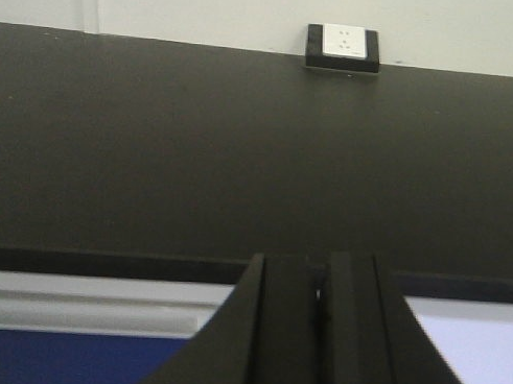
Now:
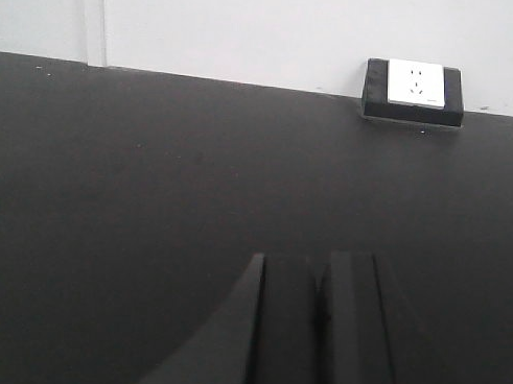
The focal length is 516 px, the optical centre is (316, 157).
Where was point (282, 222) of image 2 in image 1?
[247, 119]
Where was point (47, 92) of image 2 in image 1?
[60, 49]
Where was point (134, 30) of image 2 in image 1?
[121, 4]
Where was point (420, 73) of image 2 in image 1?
[347, 33]
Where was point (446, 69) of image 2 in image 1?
[367, 30]
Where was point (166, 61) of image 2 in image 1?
[148, 28]
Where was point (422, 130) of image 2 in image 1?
[349, 75]
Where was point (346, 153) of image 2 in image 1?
[291, 87]
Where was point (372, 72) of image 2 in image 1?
[311, 34]
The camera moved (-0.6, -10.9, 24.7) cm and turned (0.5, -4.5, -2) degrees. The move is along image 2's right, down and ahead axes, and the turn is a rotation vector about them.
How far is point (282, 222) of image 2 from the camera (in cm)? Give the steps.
Match in image 1: (247, 119)
Lens distortion: small
With the camera's turn undone = (247, 119) rotated by (-0.5, 4.5, 2) degrees = (289, 122)
Shift in y = 122 − 222 = -100 px
Pixels from centre = 122 − 157 = -35 px
Depth = (focal length × move down − pixels from centre × move ahead) ÷ shift = (516 × (-10.9) − (-35) × 24.7) ÷ (-100) = (-5624.4 − (-864.5)) ÷ (-100) = -4759.9 ÷ (-100) = 47.6 cm
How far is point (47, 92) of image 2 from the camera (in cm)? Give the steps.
Match in image 1: (60, 49)
Lens distortion: small
With the camera's turn undone = (60, 49) rotated by (-0.5, 4.5, 2) degrees = (113, 49)
Shift in x = 113 − 47 = 66 px
Pixels from centre = 113 − 316 = -203 px
Depth = (focal length × move right − pixels from centre × move ahead) ÷ shift = (516 × (-0.6) − (-203) × 24.7) ÷ 66 = (-309.6 − (-5014.1)) ÷ 66 = 4704.5 ÷ 66 = 71.3 cm
